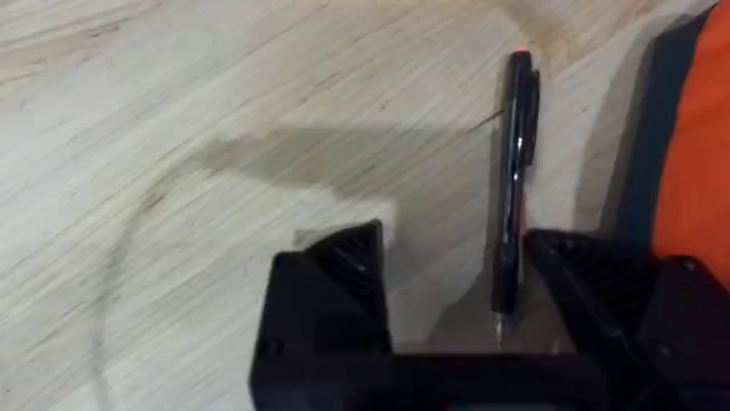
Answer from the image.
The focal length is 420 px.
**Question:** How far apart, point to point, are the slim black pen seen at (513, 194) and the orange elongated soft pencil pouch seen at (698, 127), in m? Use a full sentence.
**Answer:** Between the slim black pen seen at (513, 194) and the orange elongated soft pencil pouch seen at (698, 127), the distance is 0.077 m.

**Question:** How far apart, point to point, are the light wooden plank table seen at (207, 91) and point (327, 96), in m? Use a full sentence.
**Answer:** Between the light wooden plank table seen at (207, 91) and point (327, 96), the distance is 0.060 m.

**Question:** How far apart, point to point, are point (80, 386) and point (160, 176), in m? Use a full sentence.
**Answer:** Between point (80, 386) and point (160, 176), the distance is 0.108 m.

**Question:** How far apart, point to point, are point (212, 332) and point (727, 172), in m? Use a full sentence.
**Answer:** Between point (212, 332) and point (727, 172), the distance is 0.228 m.

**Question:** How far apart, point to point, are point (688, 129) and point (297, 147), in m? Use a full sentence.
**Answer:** Between point (688, 129) and point (297, 147), the distance is 0.172 m.

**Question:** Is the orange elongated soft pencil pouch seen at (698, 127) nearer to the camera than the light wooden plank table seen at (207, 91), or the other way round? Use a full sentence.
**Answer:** Between the light wooden plank table seen at (207, 91) and the orange elongated soft pencil pouch seen at (698, 127), the one that comes first in depth is the orange elongated soft pencil pouch.

